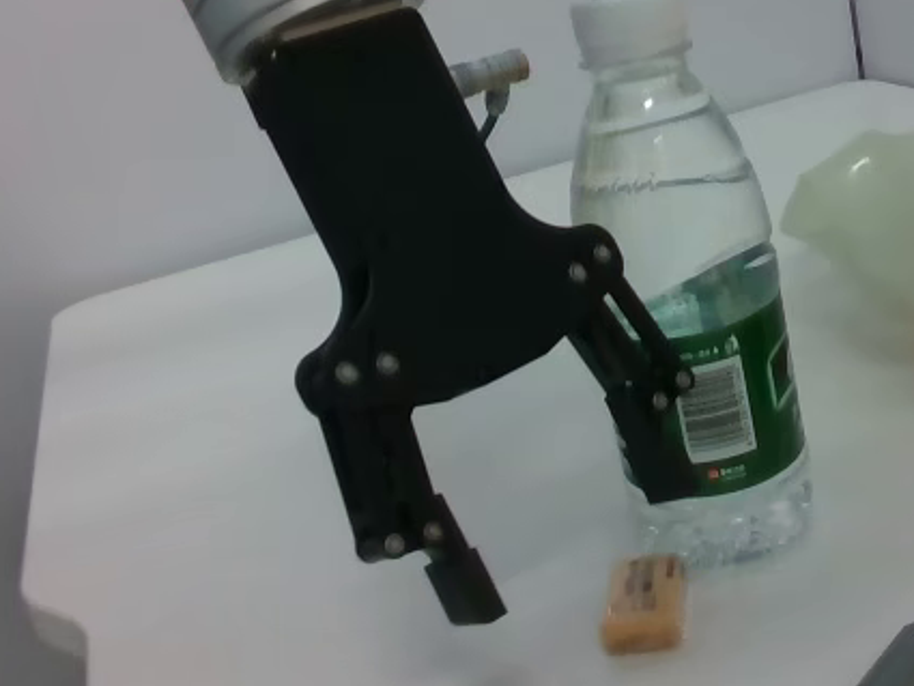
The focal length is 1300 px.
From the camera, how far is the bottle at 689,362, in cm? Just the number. 37.9
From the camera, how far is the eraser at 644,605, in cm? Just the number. 37.4
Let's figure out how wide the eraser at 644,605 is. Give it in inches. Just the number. 0.9
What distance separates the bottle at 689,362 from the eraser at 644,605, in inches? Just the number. 2.8
